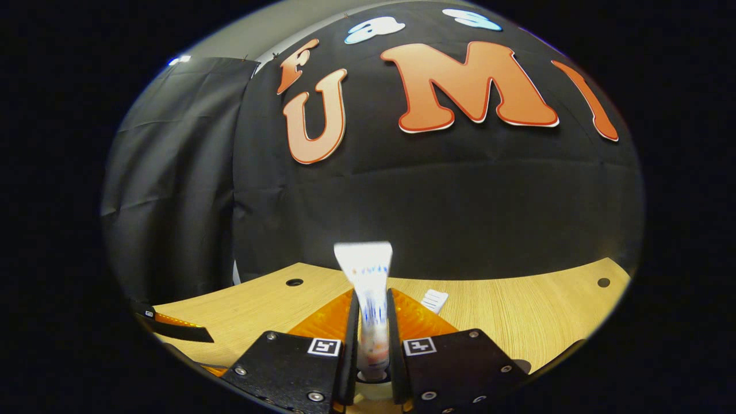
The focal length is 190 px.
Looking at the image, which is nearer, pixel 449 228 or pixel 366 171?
pixel 449 228

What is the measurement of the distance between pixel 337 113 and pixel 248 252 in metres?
0.65

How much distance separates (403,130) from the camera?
1.133ft

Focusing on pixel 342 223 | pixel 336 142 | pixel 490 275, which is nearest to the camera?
pixel 490 275

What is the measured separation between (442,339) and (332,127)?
50.5 cm

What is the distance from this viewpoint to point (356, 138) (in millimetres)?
403

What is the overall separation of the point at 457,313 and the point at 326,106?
627 millimetres

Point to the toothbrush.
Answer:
(434, 300)

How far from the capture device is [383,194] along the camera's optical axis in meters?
0.40

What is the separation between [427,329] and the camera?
0.08m

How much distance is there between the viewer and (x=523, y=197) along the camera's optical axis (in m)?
0.26

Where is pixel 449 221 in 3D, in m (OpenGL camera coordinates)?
(0.161, -0.020, -0.349)

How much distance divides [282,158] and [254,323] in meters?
0.55

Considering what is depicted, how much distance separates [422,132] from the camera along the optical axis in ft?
1.07

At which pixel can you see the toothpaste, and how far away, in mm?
[368, 287], 131 mm

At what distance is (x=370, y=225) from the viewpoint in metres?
0.44

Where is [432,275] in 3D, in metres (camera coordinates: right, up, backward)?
(0.145, -0.167, -0.392)

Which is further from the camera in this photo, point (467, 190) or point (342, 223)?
point (342, 223)

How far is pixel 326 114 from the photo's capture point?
425mm
